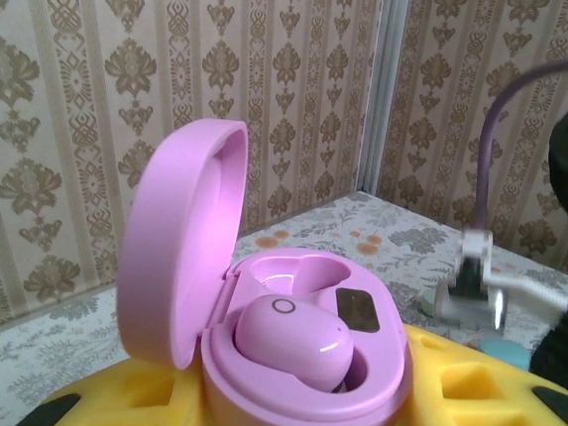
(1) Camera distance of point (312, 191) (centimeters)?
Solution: 87.5 cm or so.
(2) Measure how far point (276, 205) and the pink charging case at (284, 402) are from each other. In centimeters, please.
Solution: roughly 75.2 cm
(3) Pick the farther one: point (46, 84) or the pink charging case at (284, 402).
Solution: Farther: point (46, 84)
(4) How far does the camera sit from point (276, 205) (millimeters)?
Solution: Estimated at 807 mm.
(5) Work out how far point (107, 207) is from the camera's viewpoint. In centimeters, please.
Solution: Roughly 55.8 cm.
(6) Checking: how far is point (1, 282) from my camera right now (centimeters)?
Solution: It's roughly 49.8 cm from the lens.
